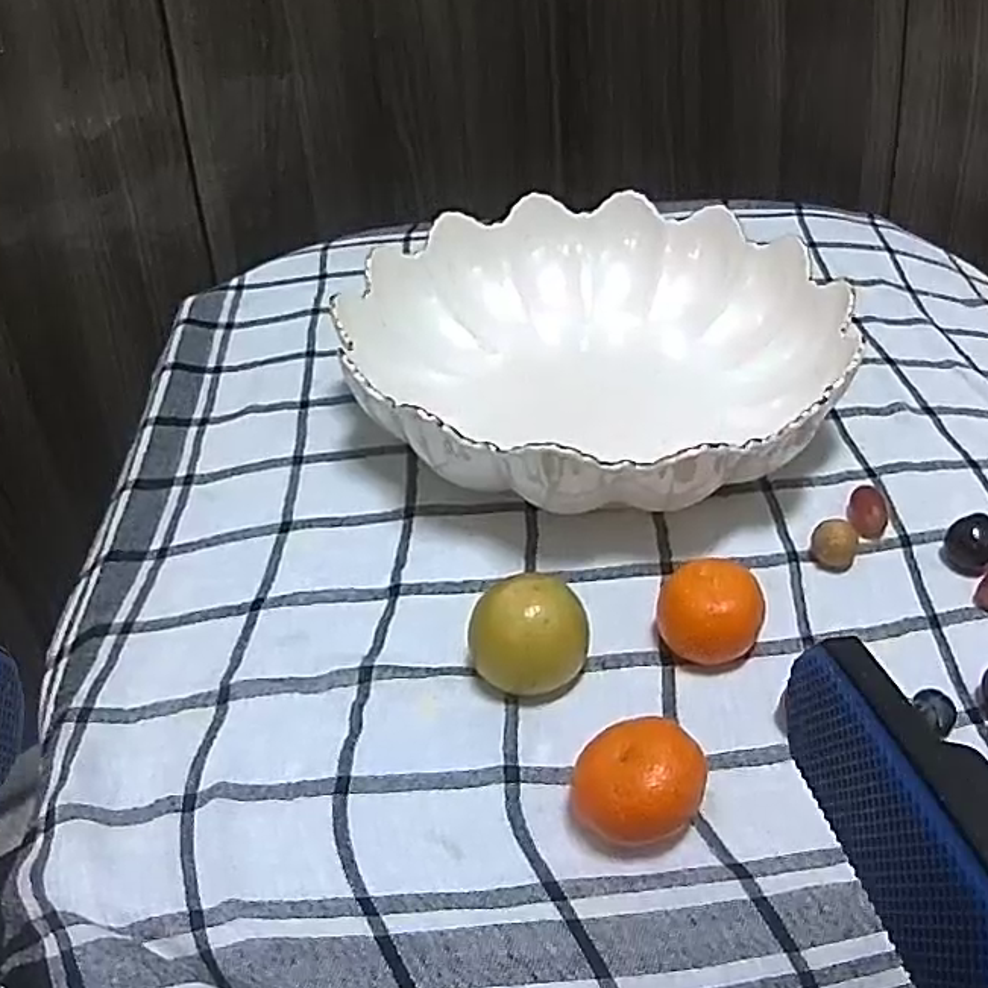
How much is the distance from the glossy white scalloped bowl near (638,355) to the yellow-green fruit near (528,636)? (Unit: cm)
~25.6 cm.
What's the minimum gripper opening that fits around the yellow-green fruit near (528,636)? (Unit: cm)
~4.6 cm.
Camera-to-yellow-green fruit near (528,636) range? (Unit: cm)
~33.9 cm.
